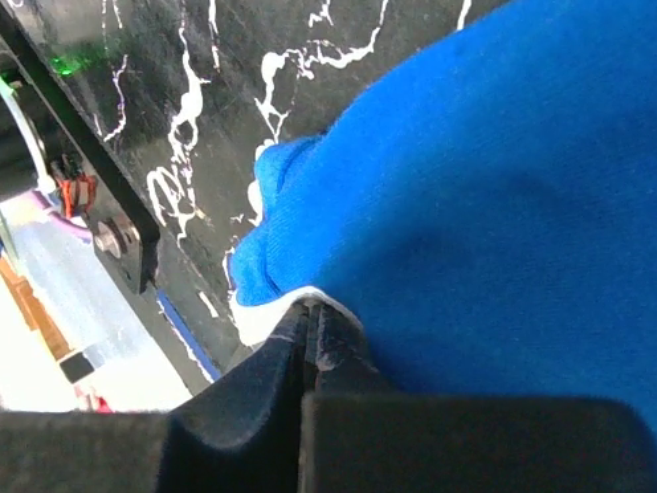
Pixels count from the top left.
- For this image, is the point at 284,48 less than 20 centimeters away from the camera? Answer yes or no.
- Yes
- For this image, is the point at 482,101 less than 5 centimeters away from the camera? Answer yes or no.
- No
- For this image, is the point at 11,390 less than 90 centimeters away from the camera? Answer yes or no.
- No
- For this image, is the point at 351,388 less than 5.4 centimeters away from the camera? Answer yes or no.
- No
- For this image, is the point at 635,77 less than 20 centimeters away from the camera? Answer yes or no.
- Yes
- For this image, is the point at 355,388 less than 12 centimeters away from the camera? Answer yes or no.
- Yes
